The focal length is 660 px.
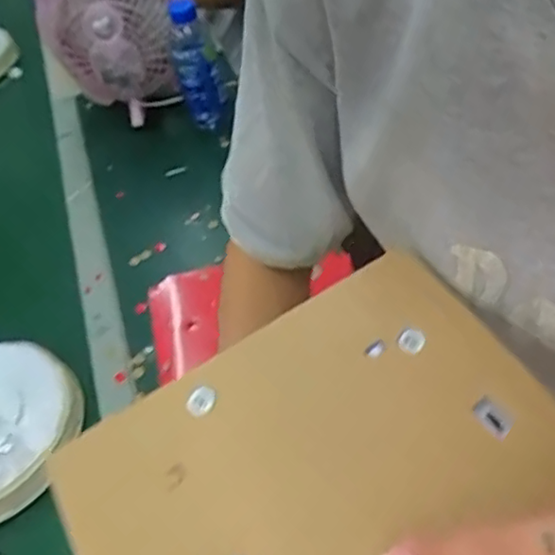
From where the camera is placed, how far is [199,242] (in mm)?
924

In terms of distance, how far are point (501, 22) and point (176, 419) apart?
0.232 metres

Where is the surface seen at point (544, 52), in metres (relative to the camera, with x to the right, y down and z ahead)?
(0.097, -0.082, 0.234)

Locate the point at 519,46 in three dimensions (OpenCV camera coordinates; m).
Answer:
(0.090, -0.086, 0.242)

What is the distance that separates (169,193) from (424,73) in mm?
761

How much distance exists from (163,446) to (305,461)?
0.229 ft

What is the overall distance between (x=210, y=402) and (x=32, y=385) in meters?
0.477

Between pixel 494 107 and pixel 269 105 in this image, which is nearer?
pixel 494 107

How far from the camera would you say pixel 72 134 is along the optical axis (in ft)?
3.706

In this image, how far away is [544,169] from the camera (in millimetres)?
273

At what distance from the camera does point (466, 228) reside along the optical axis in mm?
318

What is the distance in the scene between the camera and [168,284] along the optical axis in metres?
0.841

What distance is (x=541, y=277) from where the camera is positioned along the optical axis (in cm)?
31.3

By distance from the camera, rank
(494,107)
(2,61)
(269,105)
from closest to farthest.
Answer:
(494,107) < (269,105) < (2,61)

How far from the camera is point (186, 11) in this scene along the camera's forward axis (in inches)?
37.98

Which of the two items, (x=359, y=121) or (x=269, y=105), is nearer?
(x=359, y=121)

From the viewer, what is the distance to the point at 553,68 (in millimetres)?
235

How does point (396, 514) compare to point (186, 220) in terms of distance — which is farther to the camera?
point (186, 220)

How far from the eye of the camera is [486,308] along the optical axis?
347 millimetres

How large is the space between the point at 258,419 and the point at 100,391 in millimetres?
477

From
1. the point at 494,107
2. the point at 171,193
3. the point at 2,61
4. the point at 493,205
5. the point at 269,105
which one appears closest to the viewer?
the point at 494,107

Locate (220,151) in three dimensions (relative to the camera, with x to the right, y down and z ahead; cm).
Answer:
(-9.3, -20.5, 107.4)

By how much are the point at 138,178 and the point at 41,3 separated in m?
0.281
